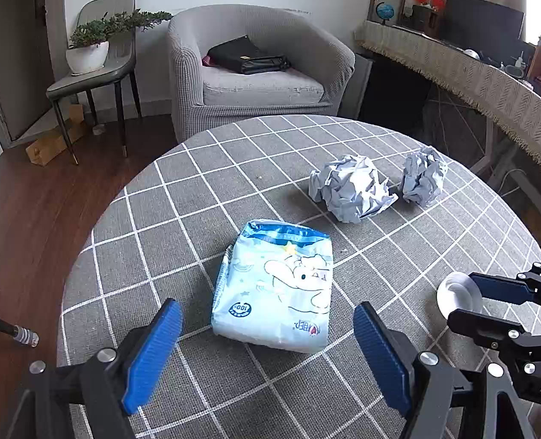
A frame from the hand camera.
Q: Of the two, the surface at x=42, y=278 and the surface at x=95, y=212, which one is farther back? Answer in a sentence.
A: From the camera's viewpoint, the farther of the surface at x=42, y=278 and the surface at x=95, y=212 is the surface at x=95, y=212.
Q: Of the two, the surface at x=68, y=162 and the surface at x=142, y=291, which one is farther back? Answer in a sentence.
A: From the camera's viewpoint, the farther of the surface at x=68, y=162 and the surface at x=142, y=291 is the surface at x=68, y=162.
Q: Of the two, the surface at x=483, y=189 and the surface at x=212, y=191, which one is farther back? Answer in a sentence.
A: From the camera's viewpoint, the farther of the surface at x=483, y=189 and the surface at x=212, y=191 is the surface at x=483, y=189.
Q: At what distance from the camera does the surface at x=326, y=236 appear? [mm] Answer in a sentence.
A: Seen from the camera, the surface at x=326, y=236 lies at a depth of 156 mm.
